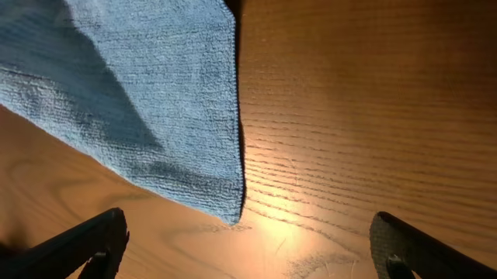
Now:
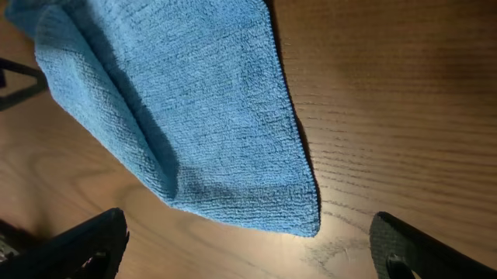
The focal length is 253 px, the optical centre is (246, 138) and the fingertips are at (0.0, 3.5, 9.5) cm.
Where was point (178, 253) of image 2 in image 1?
[160, 266]
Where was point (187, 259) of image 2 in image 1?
[170, 272]
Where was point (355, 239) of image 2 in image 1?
[334, 254]
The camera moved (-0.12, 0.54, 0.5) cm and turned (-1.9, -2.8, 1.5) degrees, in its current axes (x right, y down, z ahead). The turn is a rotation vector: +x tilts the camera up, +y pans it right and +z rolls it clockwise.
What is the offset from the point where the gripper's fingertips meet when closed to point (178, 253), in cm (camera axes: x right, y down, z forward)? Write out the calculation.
Same point in image 1: (160, 266)
Lens distortion: small
With the camera's turn undone = (160, 266) rotated by (1.9, 2.8, -1.5) degrees = (178, 256)
Parallax in y = 256 - 253 = 3 px, too small to triangulate
Depth ≈ 27.8 cm
Right of the camera ≈ -7.5 cm
Down from the camera ≈ 12.8 cm
Offset = (right, down, depth) - fingertips = (-7.5, 12.8, 27.8) - (0.0, 3.5, 9.5) = (-7.5, 9.3, 18.3) cm
Between the fingers? no
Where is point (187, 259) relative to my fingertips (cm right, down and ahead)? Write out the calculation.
Same point in image 1: (170, 272)
Lens distortion: small
With the camera's turn undone = (170, 272) rotated by (1.9, 2.8, -1.5) degrees = (188, 262)
Parallax in y = 262 - 259 = 3 px, too small to triangulate
Depth ≈ 27.3 cm
Right of the camera = (x - centre x) × depth / focal length = (187 - 246) × 27.3 / 253 = -6.4 cm
Down from the camera = (y - centre y) × depth / focal length = (259 - 138) × 27.3 / 253 = 13.1 cm
Offset = (right, down, depth) - fingertips = (-6.4, 13.1, 27.3) - (0.0, 3.5, 9.5) = (-6.4, 9.6, 17.8) cm
Between the fingers? no
